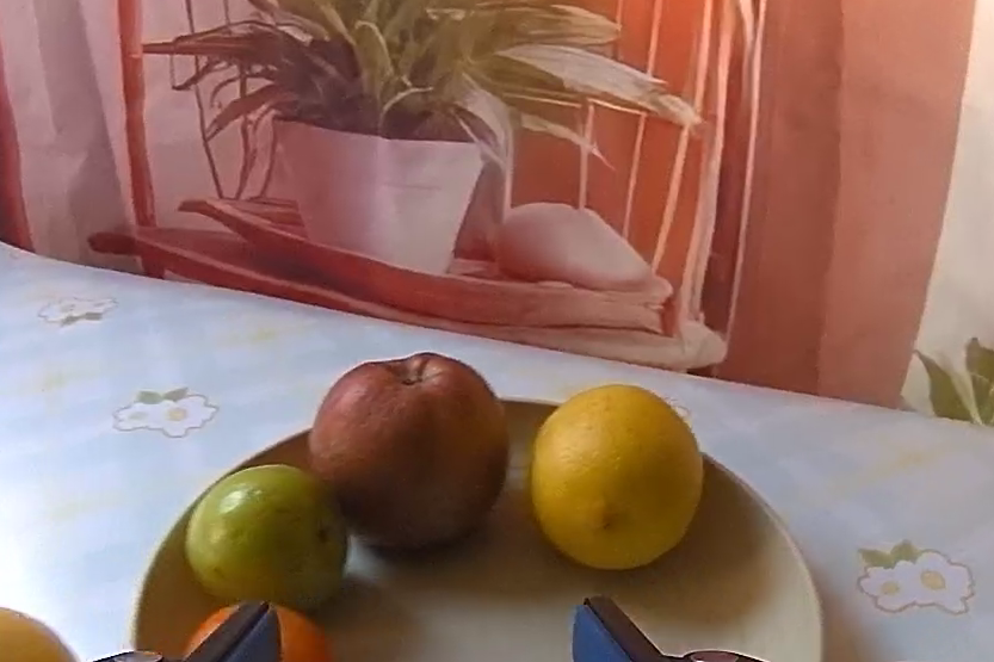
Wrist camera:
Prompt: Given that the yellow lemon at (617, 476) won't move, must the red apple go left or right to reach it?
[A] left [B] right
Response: B

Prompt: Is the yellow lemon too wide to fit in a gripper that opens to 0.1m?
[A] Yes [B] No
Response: B

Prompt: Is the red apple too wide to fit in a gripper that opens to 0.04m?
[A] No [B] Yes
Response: B

